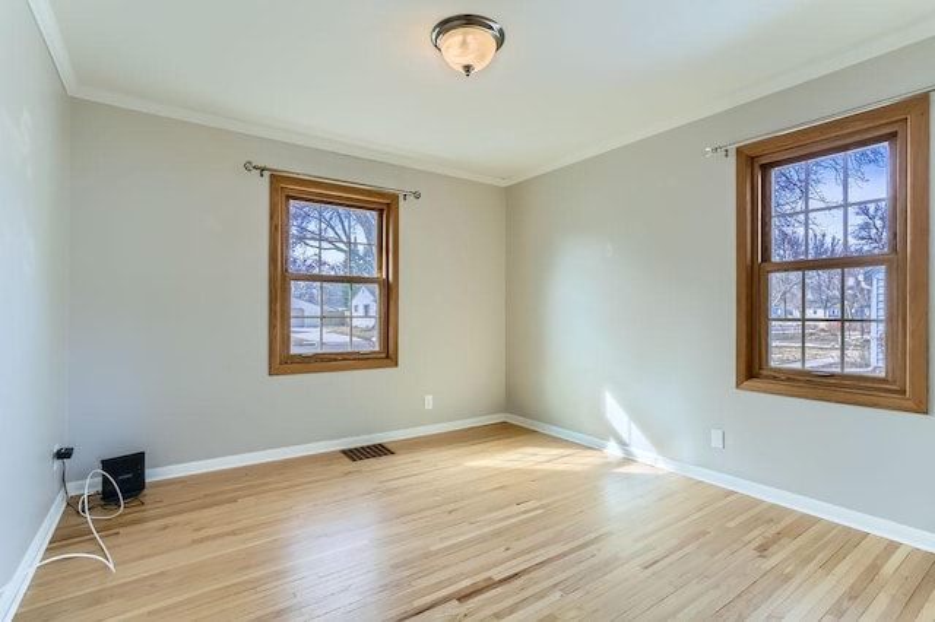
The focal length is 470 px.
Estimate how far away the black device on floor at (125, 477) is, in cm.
284.8
